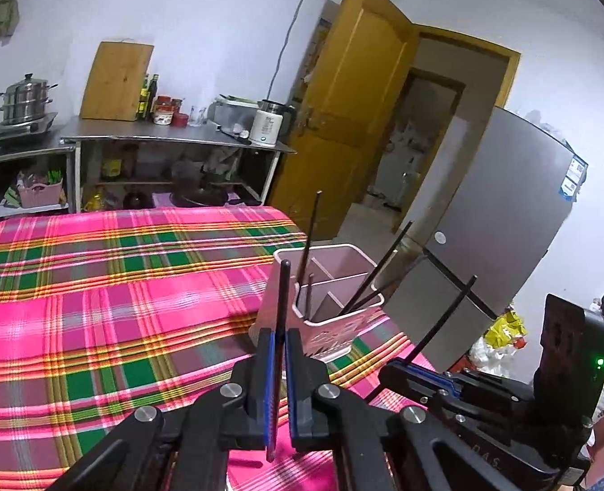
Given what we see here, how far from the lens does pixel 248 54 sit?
139.0 centimetres

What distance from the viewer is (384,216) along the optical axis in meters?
3.669

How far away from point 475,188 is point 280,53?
4.656 feet

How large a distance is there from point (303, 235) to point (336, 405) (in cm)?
63.9

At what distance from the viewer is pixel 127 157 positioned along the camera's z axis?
1225 mm

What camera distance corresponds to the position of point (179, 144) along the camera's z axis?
1397mm

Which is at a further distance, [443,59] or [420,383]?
[443,59]

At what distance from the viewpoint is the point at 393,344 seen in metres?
0.464

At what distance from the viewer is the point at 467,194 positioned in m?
1.037

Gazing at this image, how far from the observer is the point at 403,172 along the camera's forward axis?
3.950 metres

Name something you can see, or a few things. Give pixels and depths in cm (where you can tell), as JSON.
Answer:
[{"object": "black chopstick", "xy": [282, 301]}, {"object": "yellow door", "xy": [347, 129], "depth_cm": 174.7}, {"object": "grey fridge", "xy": [491, 229], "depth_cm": 96.0}, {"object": "metal counter", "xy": [177, 134], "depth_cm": 111.0}, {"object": "kettle", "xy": [268, 128], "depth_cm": 131.0}, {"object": "steamer pot", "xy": [28, 100]}]

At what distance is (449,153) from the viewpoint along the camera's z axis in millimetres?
2603

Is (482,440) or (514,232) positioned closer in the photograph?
(482,440)

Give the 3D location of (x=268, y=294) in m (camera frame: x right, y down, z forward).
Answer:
(-0.042, 0.062, 0.342)

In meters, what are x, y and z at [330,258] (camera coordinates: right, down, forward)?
(0.041, 0.018, 0.400)

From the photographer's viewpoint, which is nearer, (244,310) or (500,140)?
(244,310)

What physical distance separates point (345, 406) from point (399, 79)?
2.228 m

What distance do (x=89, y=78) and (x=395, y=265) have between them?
2693 mm
